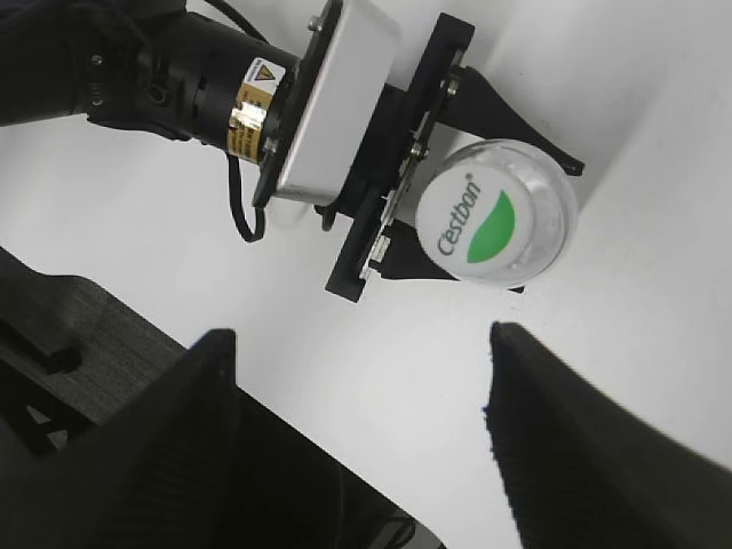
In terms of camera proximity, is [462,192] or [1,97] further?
[1,97]

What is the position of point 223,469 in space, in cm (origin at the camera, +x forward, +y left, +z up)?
(11.1, 2.9, -4.2)

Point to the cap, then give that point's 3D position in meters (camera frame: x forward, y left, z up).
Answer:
(483, 221), at (0.145, -0.030, 0.008)

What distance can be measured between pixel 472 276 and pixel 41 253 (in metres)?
0.409

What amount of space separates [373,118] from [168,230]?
21.5 cm

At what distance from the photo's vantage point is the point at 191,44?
0.250 metres

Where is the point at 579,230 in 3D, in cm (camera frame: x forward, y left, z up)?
(30.2, -11.3, 1.2)

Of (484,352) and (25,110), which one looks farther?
(484,352)

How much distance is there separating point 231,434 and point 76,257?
37.3 cm

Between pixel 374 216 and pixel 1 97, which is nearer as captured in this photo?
pixel 1 97

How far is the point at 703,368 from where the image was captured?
0.946 ft

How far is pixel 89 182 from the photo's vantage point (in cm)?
41.8

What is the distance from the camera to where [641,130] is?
286 millimetres

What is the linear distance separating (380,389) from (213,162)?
18.6 cm

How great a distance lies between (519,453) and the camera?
101 mm

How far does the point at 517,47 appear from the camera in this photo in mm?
303

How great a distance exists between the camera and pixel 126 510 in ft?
0.225

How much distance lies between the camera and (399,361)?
1.141 feet
